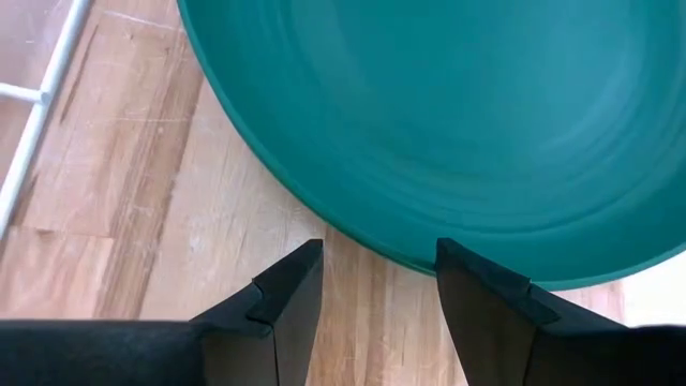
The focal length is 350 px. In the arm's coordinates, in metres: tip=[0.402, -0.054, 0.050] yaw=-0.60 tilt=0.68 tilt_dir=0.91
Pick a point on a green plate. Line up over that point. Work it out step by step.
Green plate: at (470, 121)
Where the gripper would land: (366, 272)
Error right in the picture ≈ 0.048 m
Error up in the picture ≈ 0.067 m
Picture right, in the arm's axes = (cos(yaw), sin(yaw)) = (cos(-0.60), sin(-0.60)) = (0.825, -0.565)
Picture up, in the arm's axes = (-sin(yaw), cos(yaw)) = (0.565, 0.825)
Move = error right × picture right + error up × picture up = 0.048 × (0.825, -0.565) + 0.067 × (0.565, 0.825) = (0.077, 0.028) m
Goal = tip + move = (0.402, -0.054) + (0.077, 0.028) = (0.479, -0.026) m
Length of the move = √(0.077² + 0.028²) = 0.082 m
Lined up to begin with (within 0.02 m)? 0.082 ≥ 0.02, so no
